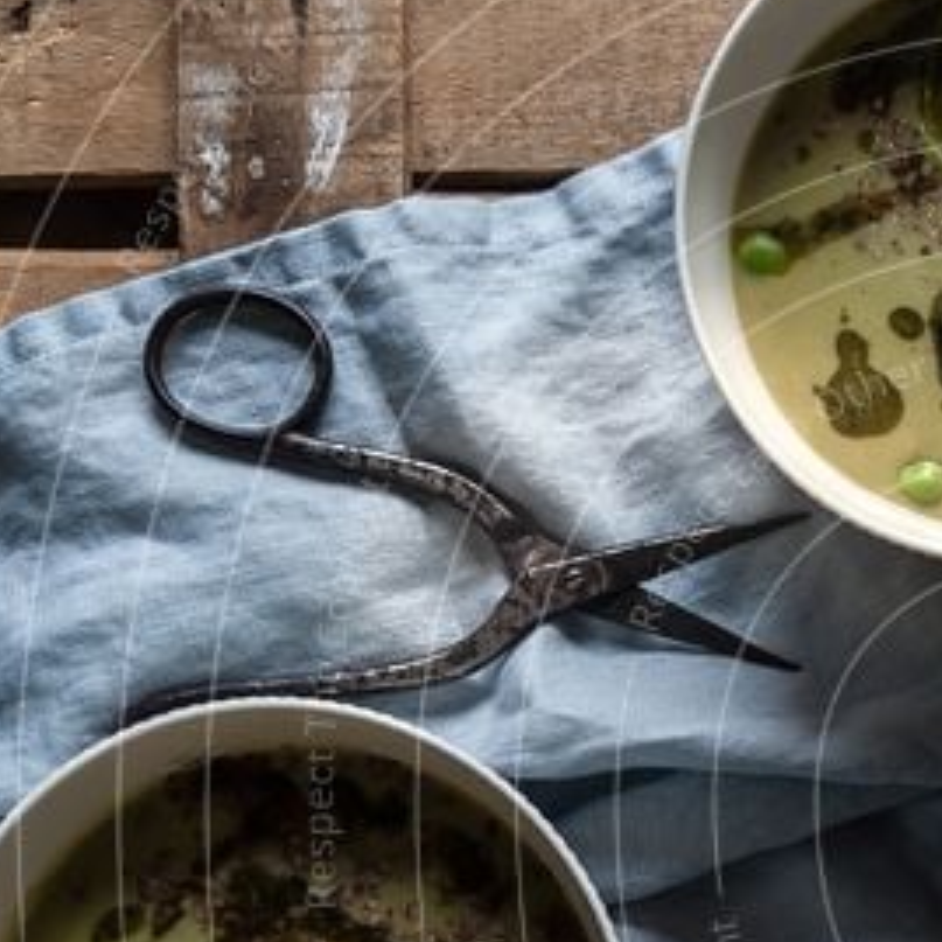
The vintage scissors at [453, 488] lies at roughly 79.3 centimetres from the camera.
The actual length of the vintage scissors at [453, 488] is close to 14.6 centimetres.
